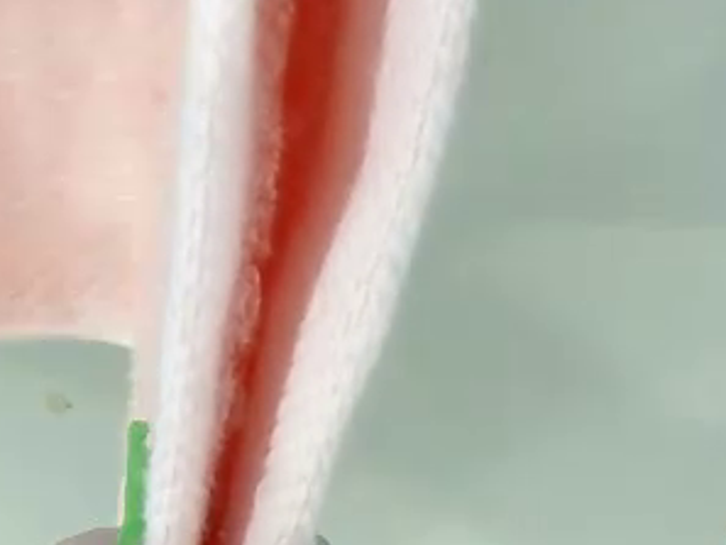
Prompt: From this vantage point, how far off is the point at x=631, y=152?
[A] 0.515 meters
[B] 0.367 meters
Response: A

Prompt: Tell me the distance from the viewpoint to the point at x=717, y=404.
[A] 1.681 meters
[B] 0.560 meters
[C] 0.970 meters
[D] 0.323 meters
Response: B

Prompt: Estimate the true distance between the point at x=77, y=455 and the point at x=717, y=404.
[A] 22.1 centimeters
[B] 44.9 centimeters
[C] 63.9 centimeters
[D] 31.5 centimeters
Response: B

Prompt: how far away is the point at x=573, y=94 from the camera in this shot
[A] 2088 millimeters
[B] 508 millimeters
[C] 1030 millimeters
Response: B

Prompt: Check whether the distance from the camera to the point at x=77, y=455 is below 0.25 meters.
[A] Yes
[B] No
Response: B

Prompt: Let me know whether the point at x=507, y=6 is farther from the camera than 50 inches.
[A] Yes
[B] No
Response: B

